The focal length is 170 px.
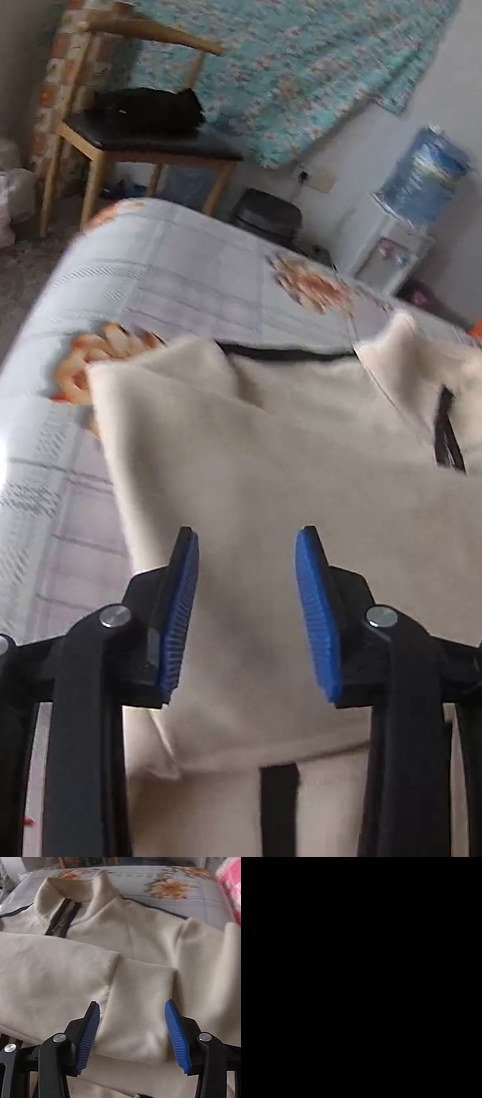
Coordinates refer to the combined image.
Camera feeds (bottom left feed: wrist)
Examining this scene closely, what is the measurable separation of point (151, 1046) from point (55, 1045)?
3.59 inches

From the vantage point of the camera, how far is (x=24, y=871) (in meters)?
1.045

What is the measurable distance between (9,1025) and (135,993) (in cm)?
15.1

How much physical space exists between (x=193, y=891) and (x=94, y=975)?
26.4 cm

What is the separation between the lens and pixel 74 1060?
70 millimetres

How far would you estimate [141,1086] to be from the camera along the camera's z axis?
14.1 cm

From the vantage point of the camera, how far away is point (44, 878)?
397 mm

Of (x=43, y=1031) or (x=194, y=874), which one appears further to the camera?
(x=194, y=874)

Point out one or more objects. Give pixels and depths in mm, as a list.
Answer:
- stand-up collar (76, 893): 268 mm
- bed (184, 904): 268 mm
- cream jacket (79, 976): 181 mm
- dark zipper (63, 918): 254 mm

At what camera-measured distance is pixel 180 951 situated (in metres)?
0.201

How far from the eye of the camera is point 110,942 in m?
0.231

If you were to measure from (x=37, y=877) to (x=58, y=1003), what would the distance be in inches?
17.70

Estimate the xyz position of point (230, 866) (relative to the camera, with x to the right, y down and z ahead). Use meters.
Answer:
(0.293, -0.294, 0.309)

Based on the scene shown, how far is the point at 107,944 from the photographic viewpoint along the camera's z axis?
23.0 centimetres

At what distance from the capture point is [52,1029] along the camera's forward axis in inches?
6.27

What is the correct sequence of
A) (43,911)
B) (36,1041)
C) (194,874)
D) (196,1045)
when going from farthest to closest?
(194,874) > (43,911) > (36,1041) > (196,1045)

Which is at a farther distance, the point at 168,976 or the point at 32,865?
the point at 32,865

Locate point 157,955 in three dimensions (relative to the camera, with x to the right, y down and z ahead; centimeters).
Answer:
(4.8, -2.9, 21.3)
